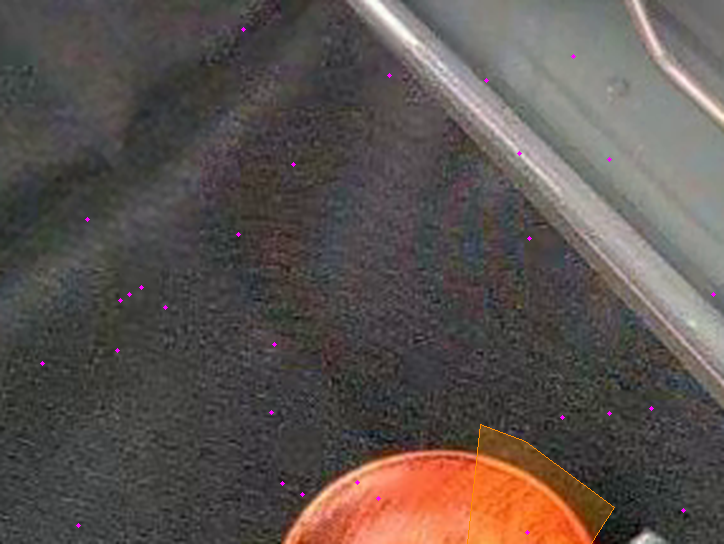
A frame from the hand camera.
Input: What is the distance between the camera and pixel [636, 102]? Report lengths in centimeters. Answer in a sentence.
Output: It's roughly 21.5 cm from the lens.
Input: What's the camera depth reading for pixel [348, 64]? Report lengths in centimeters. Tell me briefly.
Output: About 23.1 cm.
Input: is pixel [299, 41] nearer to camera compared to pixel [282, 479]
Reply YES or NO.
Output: NO
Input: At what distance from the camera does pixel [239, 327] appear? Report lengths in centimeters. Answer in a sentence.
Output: It's roughly 21.0 cm from the lens.
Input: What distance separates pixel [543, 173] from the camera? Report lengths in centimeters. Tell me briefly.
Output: Depth: 20.8 cm.
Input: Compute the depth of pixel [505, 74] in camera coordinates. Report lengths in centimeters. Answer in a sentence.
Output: Pixel [505, 74] sits about 21.6 cm away.
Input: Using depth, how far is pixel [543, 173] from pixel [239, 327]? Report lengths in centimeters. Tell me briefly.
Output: About 7.1 cm apart.
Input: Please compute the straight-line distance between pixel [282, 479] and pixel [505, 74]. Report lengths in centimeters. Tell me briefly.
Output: Roughly 9.8 cm in a straight line.
